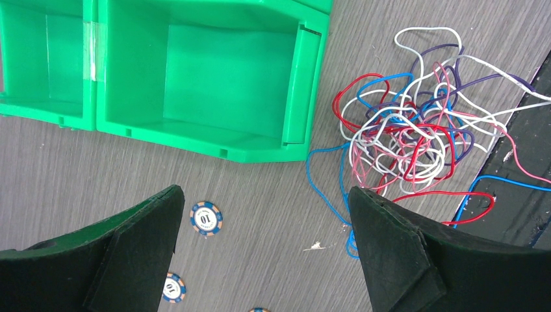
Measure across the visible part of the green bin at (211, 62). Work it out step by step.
Real size ≈ 18.4 cm
Edge pixels: (98, 81), (318, 81)
Apparent size = 318 - 98 = 220 px
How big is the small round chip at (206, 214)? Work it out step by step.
Real size ≈ 4.0 cm
Edge pixels: (206, 201), (206, 235)
Apparent size = 235 - 201 = 34 px
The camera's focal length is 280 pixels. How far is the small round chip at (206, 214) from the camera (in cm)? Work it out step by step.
Distance from the camera = focal length * real size / apparent size = 280 * 4.0 / 34 = 32.9 cm
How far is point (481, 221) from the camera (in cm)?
24.5
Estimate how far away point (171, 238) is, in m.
0.129
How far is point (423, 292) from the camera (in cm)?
7.8
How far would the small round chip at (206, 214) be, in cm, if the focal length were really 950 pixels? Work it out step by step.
Distance from the camera = focal length * real size / apparent size = 950 * 4.0 / 34 = 111.8 cm
